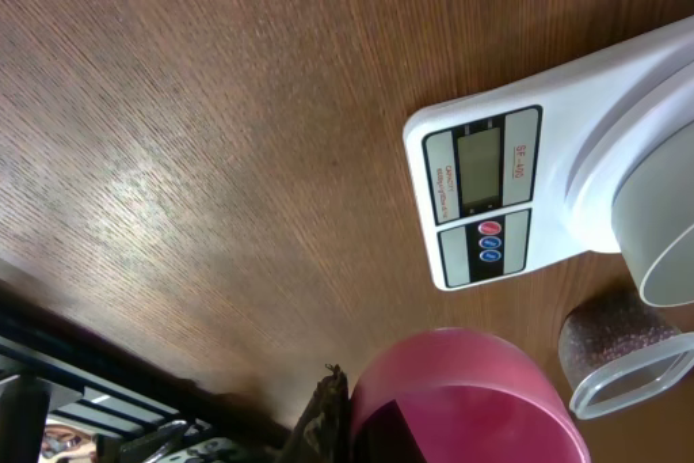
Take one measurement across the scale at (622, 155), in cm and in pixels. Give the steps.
Real size ≈ 13.1 cm
Edges: (595, 53), (647, 302)
Apparent size = sqrt((647 - 595)^2 + (302 - 53)^2) = 254 px
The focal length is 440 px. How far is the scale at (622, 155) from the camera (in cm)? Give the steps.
Distance from the camera = focal length * real size / apparent size = 440 * 13.1 / 254 = 22.7 cm
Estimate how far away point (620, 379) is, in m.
0.508
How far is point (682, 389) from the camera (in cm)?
88.0
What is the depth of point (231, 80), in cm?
17.7
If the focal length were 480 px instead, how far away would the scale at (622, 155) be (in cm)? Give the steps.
Distance from the camera = focal length * real size / apparent size = 480 * 13.1 / 254 = 24.8 cm
